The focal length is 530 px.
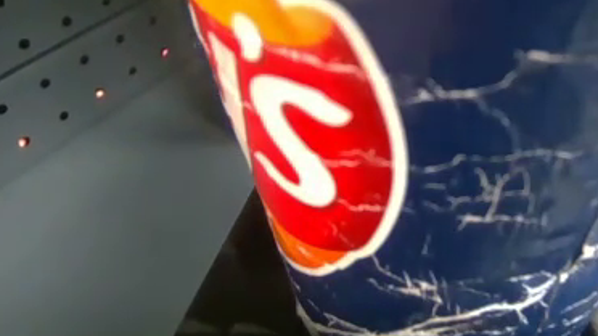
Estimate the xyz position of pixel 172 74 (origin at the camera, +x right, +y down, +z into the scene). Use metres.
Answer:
(-0.085, -0.065, 0.377)

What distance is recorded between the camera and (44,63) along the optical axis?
304 millimetres

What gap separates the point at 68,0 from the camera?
29.9 centimetres

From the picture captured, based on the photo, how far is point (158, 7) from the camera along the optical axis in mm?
344

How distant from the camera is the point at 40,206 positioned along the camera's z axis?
31.9cm

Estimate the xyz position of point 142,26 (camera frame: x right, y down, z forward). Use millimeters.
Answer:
(-96, -89, 342)

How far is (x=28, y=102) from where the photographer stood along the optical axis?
12.08 inches

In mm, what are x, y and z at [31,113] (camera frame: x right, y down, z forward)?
(-145, -31, 311)

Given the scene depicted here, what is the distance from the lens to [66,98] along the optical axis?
1.065 ft

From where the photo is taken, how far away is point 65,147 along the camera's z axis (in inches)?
13.22

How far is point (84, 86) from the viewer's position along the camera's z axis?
12.95 inches

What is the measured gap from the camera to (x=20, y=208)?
0.316 m
